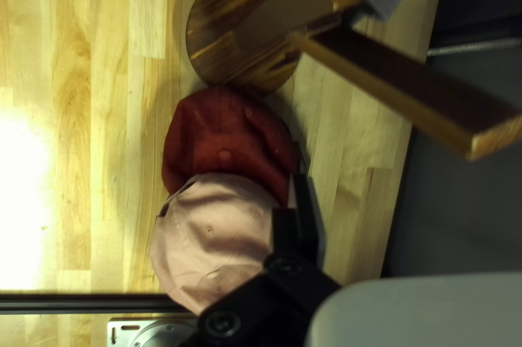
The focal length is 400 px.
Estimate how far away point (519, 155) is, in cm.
46.3
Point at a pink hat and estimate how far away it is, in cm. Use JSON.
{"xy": [212, 236], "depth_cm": 44.8}
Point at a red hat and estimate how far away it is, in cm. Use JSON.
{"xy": [227, 138], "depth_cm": 45.9}
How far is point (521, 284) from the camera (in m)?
0.075
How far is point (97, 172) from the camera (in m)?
0.559
